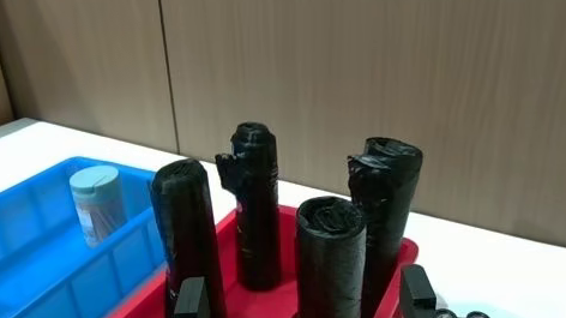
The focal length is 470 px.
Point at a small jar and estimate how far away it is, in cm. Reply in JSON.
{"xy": [96, 187], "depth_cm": 48.3}
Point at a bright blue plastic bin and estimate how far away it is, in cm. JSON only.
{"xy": [11, 286], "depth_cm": 46.4}
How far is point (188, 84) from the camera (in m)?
0.686
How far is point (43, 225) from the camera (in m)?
0.540
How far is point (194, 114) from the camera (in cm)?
70.2
